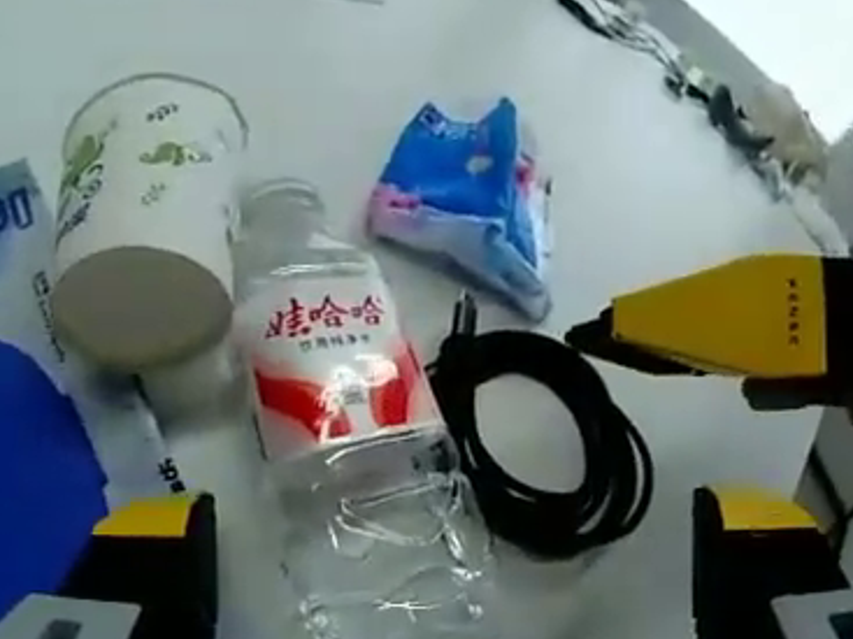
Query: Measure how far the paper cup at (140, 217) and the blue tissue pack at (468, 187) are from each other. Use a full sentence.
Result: In the real scene, the paper cup and the blue tissue pack are separated by 19.0 cm, point to point.
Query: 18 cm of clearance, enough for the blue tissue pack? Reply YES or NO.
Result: YES
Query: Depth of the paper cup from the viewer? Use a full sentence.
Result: By my estimate, the paper cup is 10.6 cm from the camera.
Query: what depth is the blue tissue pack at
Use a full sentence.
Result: From where the picture was taken, the blue tissue pack is about 26.9 cm away.
